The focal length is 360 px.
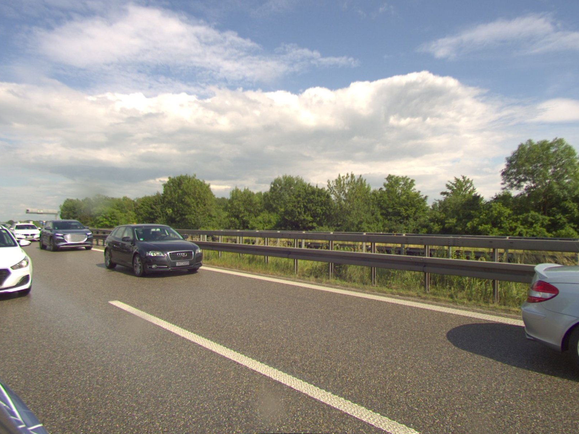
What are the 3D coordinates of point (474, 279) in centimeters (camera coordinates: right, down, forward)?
(392, 129, 761)

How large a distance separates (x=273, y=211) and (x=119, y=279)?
46385 millimetres

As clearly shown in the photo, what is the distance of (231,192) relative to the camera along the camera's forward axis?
55.2 meters

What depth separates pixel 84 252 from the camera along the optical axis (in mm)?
18249

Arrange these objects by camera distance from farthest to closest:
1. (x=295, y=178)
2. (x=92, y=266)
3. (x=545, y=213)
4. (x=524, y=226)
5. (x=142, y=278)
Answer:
(x=295, y=178)
(x=545, y=213)
(x=524, y=226)
(x=92, y=266)
(x=142, y=278)

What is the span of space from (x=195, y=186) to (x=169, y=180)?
13664mm

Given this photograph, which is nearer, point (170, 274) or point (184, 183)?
point (170, 274)

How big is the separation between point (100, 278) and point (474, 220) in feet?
96.1

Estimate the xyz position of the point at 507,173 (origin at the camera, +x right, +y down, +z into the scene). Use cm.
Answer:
(1881, -369, 3102)

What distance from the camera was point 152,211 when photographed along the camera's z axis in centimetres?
7661

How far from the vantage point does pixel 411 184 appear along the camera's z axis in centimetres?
5009

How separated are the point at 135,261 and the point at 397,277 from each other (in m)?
6.88

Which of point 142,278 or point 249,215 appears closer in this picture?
point 142,278

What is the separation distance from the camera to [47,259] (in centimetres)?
1489

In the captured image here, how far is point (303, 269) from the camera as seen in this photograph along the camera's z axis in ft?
34.9

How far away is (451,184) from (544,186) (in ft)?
58.5

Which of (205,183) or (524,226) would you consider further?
(205,183)

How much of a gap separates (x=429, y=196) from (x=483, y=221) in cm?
882

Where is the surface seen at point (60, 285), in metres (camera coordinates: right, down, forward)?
(-5.40, 1.57, 8.55)

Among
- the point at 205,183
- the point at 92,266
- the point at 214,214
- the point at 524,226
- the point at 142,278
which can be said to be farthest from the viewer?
the point at 214,214

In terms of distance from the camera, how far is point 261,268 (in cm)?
1076

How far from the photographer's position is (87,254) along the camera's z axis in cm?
1729

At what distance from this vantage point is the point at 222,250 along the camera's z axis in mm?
12517
